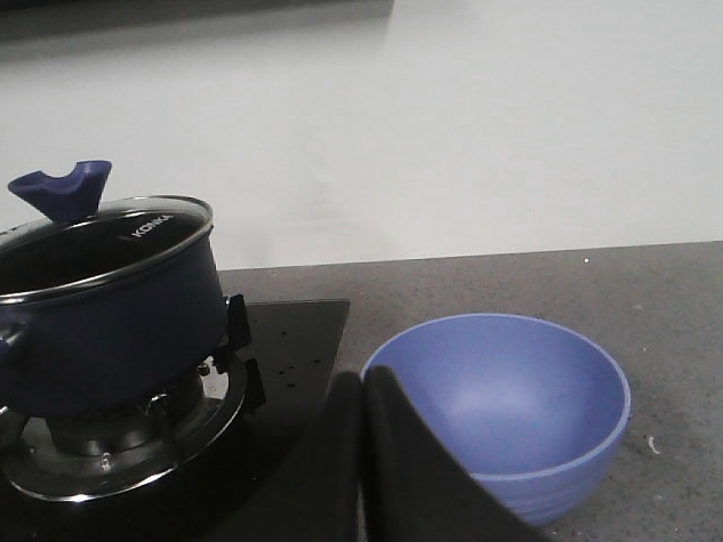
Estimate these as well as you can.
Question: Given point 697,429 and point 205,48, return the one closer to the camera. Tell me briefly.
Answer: Closer: point 697,429

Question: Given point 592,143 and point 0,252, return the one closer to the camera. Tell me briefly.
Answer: Closer: point 0,252

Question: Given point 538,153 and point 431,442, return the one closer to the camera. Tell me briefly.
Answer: Closer: point 431,442

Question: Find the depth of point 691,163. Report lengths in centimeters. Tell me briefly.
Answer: About 60.9 cm from the camera.

